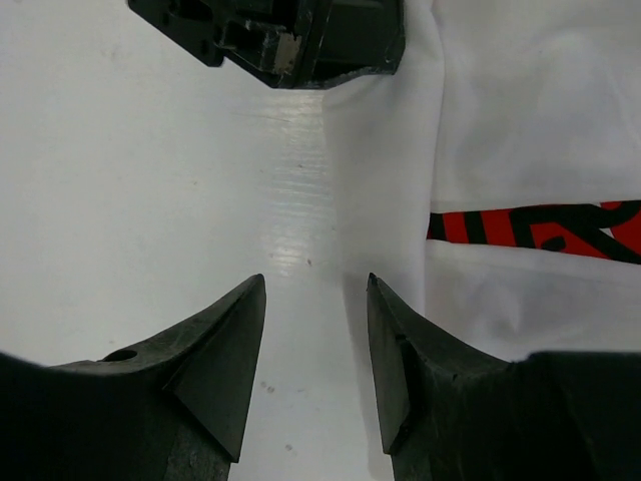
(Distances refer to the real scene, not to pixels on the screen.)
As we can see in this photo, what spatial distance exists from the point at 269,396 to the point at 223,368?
154 mm

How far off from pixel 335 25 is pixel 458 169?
90mm

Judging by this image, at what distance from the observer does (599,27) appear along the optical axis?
14.9cm

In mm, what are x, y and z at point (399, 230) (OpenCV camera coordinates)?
(33, -4, 187)

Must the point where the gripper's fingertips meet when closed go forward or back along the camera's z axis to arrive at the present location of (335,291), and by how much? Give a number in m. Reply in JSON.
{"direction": "forward", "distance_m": 0.060}

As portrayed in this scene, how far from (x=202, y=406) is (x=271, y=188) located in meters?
0.142

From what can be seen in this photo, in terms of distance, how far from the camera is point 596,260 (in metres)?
0.166

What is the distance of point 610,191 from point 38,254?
13.37 inches

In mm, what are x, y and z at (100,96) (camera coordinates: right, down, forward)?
(-135, -84, 231)

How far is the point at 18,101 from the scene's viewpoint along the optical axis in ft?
0.825

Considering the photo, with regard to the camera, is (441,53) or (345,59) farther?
(441,53)

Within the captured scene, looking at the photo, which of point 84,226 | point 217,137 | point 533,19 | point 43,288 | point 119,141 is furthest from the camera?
point 43,288

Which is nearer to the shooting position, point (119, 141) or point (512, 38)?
point (512, 38)

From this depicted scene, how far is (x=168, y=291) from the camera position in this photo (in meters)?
0.244

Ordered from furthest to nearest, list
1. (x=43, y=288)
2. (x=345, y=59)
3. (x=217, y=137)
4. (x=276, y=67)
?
(x=43, y=288) > (x=217, y=137) > (x=345, y=59) > (x=276, y=67)

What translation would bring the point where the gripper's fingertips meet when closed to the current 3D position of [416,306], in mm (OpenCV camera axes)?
(47, 14, 41)

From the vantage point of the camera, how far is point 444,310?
0.191m

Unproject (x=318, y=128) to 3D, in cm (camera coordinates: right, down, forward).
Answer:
(-0.5, -5.4, 19.5)

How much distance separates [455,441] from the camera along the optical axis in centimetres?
5.5

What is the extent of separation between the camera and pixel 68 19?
227 millimetres

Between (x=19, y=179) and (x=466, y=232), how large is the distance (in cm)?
28.9

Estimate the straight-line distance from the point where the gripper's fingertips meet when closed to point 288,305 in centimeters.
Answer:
7.5

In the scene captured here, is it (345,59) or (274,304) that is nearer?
(345,59)

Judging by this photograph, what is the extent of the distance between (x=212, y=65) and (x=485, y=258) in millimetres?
140

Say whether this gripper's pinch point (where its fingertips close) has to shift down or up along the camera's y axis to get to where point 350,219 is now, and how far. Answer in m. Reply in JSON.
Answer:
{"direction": "up", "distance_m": 0.028}

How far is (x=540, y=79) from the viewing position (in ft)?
0.521

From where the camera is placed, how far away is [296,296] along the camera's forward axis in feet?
0.713
